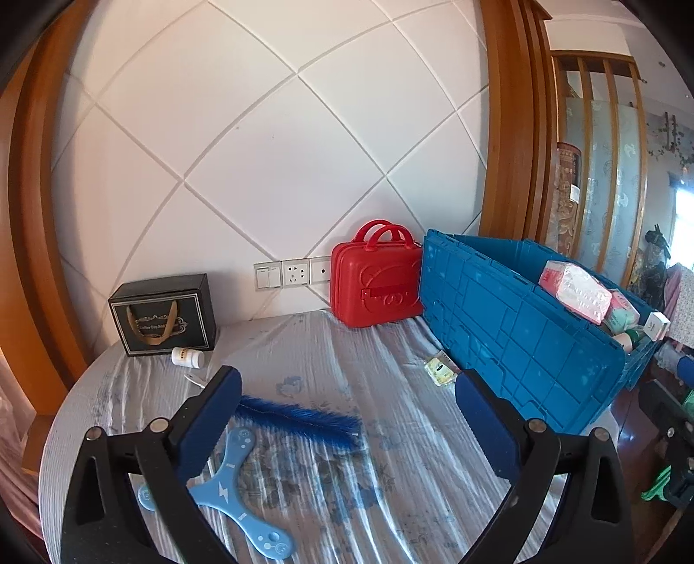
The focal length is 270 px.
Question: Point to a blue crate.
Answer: column 521, row 330

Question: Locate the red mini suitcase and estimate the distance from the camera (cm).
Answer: column 375, row 278, 70.5 centimetres

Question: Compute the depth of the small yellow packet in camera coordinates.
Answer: Looks like 58.3 centimetres.

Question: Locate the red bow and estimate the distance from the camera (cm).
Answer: There isn't a red bow in this view.

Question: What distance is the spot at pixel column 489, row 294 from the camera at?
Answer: It's roughly 43.4 centimetres from the lens.

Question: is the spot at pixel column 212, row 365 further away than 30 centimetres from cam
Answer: Yep.

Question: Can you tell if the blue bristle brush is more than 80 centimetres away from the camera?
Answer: Nope.

